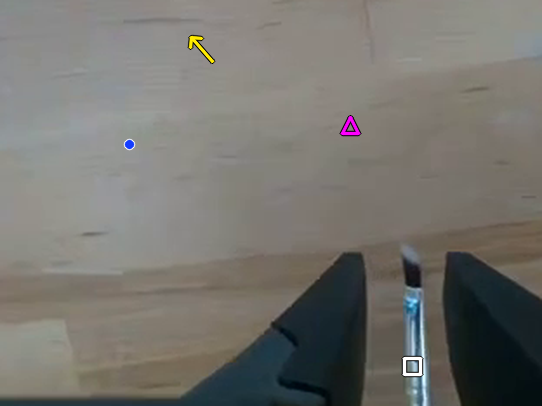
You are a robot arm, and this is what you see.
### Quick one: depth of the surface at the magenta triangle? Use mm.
Around 122 millimeters.

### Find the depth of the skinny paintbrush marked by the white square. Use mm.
Around 129 millimeters.

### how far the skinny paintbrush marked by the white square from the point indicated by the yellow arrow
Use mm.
Around 91 millimeters.

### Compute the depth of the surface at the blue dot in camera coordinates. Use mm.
Around 138 millimeters.

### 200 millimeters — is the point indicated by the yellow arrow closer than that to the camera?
Yep.

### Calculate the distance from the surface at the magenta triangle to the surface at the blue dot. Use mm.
Around 53 millimeters.

